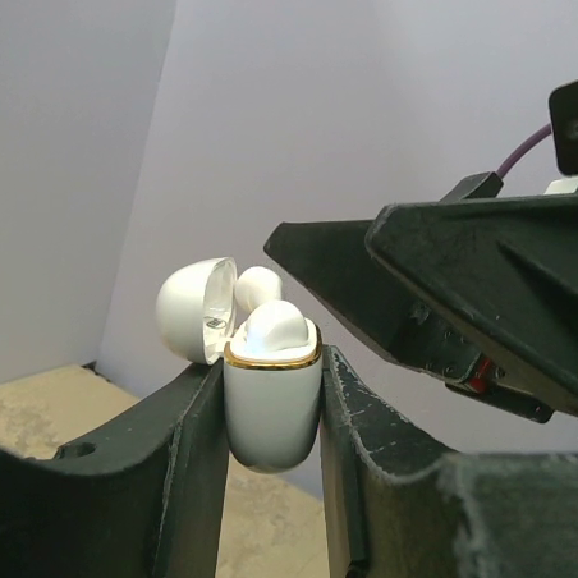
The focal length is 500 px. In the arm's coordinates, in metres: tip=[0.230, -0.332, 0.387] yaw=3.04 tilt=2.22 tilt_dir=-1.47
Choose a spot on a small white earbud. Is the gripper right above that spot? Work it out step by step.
Small white earbud: pixel (260, 285)
Spot straight below the gripper: (276, 359)
Offset right in the image: about -0.010 m
Offset up in the image: about 0.000 m
Image right, in the arm's axes = (cos(yaw), sin(yaw)) = (cos(3.04), sin(3.04)) = (-0.995, 0.101)
Image up, in the arm's axes = (-sin(yaw), cos(yaw)) = (-0.101, -0.995)
Move = offset right * image right + offset up * image up = -0.010 * (-0.995, 0.101) + 0.000 * (-0.101, -0.995) = (0.010, -0.001) m
Goal = tip + move = (0.230, -0.332) + (0.010, -0.001) = (0.240, -0.333) m
Length of the move = sqrt(0.010^2 + (-0.001)^2) = 0.010 m
Lined up (within 0.02 m)? 0.010 < 0.02, so yes
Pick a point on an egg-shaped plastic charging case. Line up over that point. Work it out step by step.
Egg-shaped plastic charging case: pixel (271, 372)
Spot straight below the gripper: (276, 359)
Offset right in the image: about -0.003 m
Offset up in the image: about -0.042 m
Image right, in the arm's axes = (cos(yaw), sin(yaw)) = (cos(3.04), sin(3.04)) = (-0.995, 0.101)
Image up, in the arm's axes = (-sin(yaw), cos(yaw)) = (-0.101, -0.995)
Move = offset right * image right + offset up * image up = -0.003 * (-0.995, 0.101) + (-0.042) * (-0.101, -0.995) = (0.007, 0.041) m
Goal = tip + move = (0.230, -0.332) + (0.007, 0.041) = (0.237, -0.291) m
Length of the move = sqrt(0.007^2 + 0.041^2) = 0.042 m
Lined up to begin with (within 0.02 m)? 0.042 >= 0.02, so no
